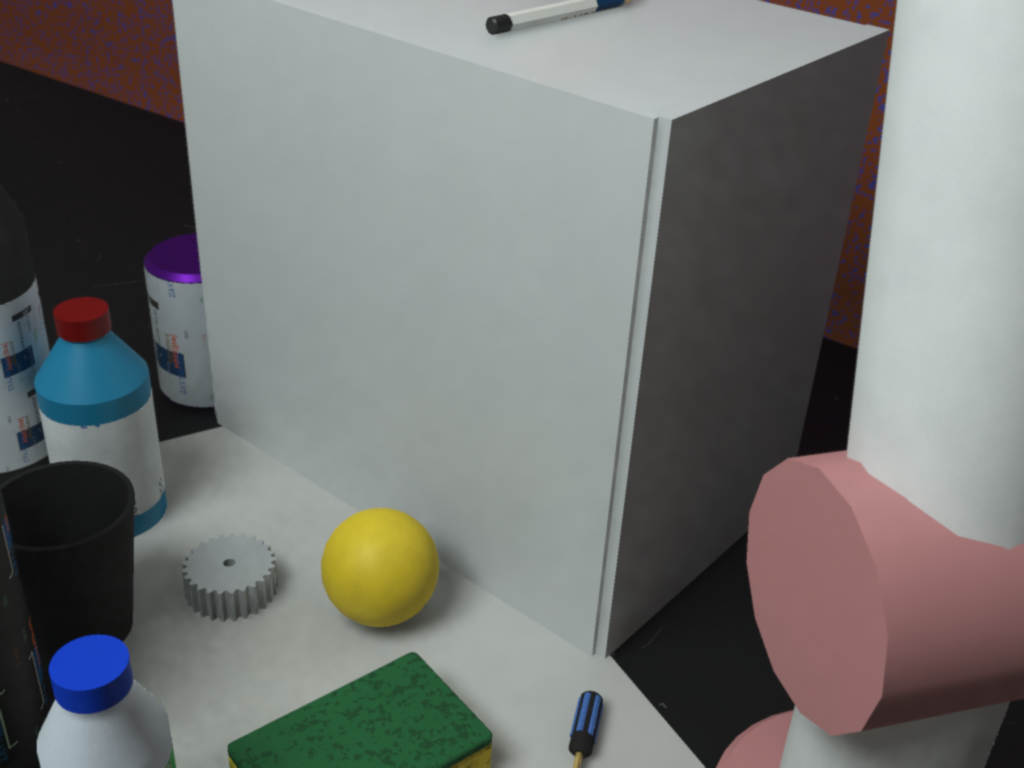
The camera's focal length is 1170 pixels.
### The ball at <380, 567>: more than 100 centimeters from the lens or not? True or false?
false

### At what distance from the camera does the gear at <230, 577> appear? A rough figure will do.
67 centimeters

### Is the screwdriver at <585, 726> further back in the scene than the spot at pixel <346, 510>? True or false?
false

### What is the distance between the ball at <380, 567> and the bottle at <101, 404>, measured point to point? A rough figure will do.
19 centimeters

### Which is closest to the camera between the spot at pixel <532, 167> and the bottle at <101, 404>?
the spot at pixel <532, 167>

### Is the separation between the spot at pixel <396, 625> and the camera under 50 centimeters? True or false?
false

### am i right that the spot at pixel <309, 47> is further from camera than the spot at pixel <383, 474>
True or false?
false

